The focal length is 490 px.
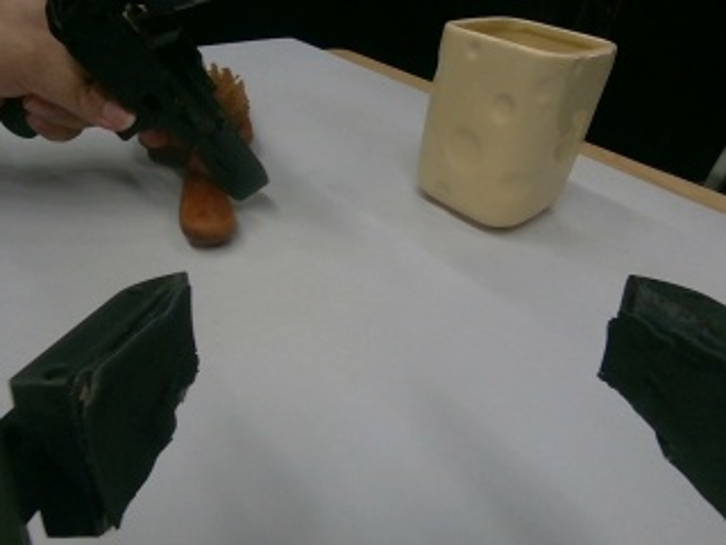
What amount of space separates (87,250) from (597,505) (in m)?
0.265

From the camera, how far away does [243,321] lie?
232 millimetres

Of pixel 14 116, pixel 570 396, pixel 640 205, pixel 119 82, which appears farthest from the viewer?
pixel 640 205

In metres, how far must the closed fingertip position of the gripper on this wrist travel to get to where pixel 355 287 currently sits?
0.149

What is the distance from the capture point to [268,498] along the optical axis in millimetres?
165

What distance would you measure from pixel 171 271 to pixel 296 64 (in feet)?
1.360

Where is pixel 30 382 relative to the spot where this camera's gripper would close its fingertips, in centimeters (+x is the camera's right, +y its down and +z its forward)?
(-4.7, 0.7, -5.4)

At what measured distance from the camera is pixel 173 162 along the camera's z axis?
0.353 meters

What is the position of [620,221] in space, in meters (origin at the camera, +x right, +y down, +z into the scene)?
(0.183, -0.036, 0.355)

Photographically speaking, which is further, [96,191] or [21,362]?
[96,191]

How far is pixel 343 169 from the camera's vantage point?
374 mm

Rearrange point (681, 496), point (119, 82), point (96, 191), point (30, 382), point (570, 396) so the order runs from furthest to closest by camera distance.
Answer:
1. point (96, 191)
2. point (119, 82)
3. point (570, 396)
4. point (681, 496)
5. point (30, 382)

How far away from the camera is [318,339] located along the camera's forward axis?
0.745 feet

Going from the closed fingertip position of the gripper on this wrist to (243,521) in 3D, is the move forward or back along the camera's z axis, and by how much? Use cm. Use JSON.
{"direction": "forward", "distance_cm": 4.5}

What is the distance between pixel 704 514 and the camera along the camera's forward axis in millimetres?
179

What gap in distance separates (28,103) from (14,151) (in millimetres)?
108

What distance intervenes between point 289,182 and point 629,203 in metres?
0.257

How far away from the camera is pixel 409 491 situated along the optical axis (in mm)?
173

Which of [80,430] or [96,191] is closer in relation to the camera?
[80,430]

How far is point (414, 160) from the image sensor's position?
1.314ft

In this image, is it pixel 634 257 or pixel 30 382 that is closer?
pixel 30 382

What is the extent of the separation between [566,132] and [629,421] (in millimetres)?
167

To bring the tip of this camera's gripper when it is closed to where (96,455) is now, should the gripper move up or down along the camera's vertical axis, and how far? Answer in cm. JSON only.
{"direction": "down", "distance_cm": 1.7}

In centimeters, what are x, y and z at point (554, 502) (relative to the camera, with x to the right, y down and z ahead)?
(6.8, 8.2, 17.6)

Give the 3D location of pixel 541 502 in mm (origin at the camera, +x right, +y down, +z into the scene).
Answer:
(63, 81, 175)

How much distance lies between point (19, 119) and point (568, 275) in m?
0.327

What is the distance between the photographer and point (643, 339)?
8.4 centimetres
